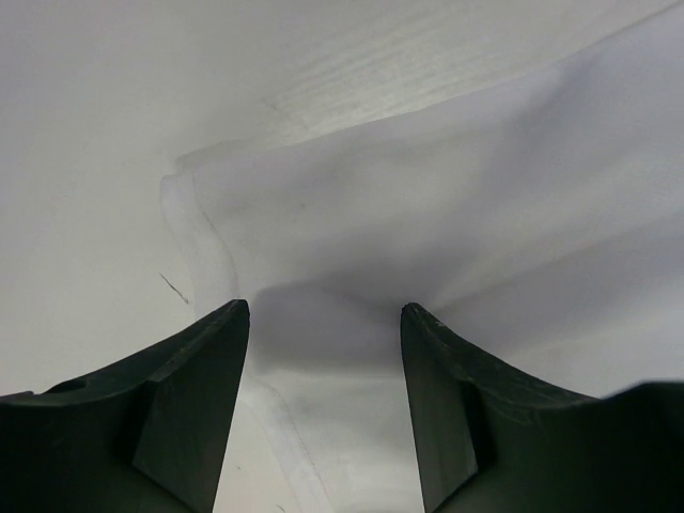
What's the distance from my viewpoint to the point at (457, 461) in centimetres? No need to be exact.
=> 8 centimeters.
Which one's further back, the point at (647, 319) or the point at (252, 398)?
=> The point at (252, 398).
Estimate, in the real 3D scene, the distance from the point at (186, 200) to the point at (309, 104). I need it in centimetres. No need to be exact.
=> 6 centimeters.
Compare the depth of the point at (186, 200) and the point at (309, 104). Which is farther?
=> The point at (186, 200).
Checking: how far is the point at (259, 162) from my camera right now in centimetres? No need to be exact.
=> 15 centimeters.
